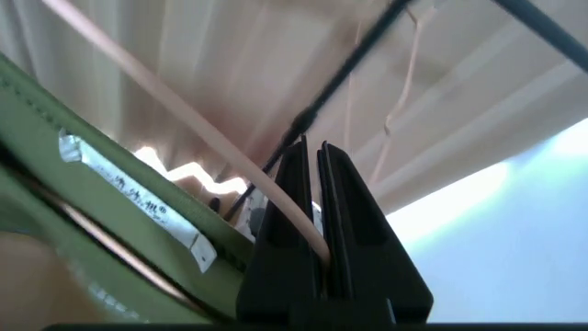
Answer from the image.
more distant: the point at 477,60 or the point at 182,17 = The point at 477,60.
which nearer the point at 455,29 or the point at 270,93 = The point at 455,29.
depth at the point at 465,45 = 726 millimeters.
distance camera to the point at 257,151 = 1091 millimeters.
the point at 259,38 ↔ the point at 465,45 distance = 501 millimeters.
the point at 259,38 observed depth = 701 millimeters.
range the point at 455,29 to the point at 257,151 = 697 millimeters.
